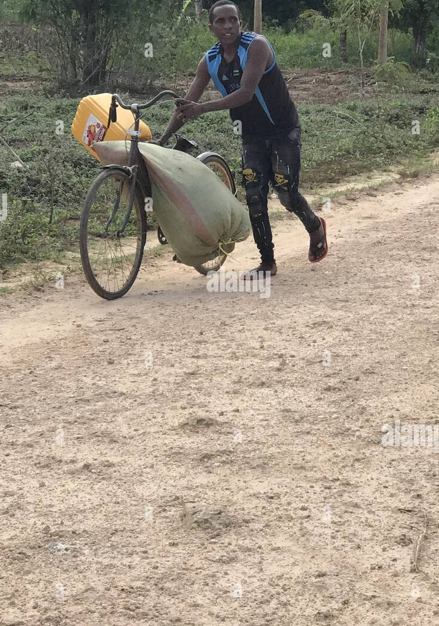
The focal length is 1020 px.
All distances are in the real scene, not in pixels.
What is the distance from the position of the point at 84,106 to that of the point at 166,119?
7.38 metres

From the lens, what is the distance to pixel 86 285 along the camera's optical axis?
6.67 metres

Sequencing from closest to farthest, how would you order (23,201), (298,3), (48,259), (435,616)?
(435,616), (48,259), (23,201), (298,3)

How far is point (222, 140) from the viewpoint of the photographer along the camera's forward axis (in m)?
11.7

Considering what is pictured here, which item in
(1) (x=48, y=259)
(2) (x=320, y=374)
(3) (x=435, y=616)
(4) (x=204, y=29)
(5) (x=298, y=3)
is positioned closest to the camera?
(3) (x=435, y=616)

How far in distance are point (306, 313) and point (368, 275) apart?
101 centimetres

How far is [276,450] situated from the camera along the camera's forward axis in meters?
4.09

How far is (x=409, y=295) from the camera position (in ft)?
20.6

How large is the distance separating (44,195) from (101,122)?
2.67m

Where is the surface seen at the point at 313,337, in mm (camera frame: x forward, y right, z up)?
(5476, 506, -132)

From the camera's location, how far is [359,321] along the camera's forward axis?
575cm

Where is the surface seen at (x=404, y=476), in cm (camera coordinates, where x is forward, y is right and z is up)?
(385, 70, -62)

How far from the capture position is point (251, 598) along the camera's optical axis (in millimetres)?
3081

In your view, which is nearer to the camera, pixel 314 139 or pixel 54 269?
pixel 54 269

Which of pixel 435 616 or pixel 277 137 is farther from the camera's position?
pixel 277 137

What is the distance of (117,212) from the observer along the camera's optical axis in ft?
20.4

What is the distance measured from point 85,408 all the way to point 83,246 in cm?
153

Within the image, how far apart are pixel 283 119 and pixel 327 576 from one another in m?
3.74

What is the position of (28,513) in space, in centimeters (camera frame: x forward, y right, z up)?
(361, -67, -71)

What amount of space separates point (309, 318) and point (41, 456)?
2.20 metres

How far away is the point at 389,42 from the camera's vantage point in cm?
2492

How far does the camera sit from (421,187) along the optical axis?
9.91 m

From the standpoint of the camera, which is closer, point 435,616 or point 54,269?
point 435,616
